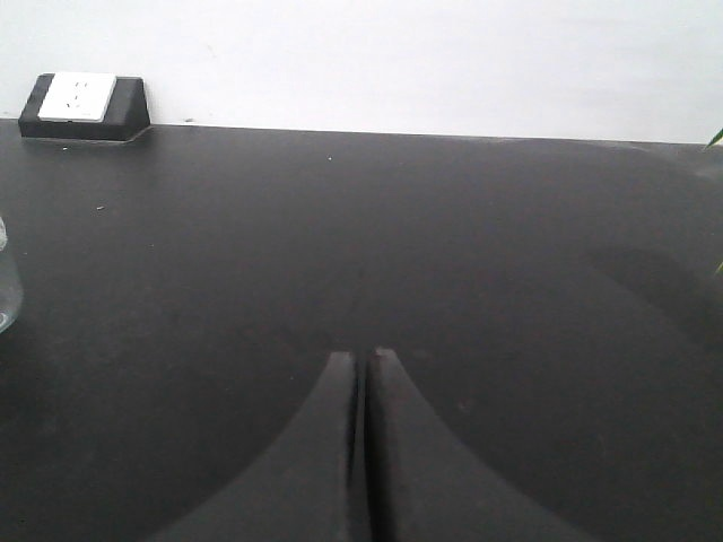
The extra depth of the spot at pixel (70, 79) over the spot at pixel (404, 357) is 42.1cm.
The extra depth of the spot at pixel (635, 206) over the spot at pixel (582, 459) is 33.0cm.
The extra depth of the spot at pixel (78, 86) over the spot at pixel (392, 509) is 70.9cm.
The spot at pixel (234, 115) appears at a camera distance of 85.0cm.
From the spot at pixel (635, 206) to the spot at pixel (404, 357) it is 40.1cm.
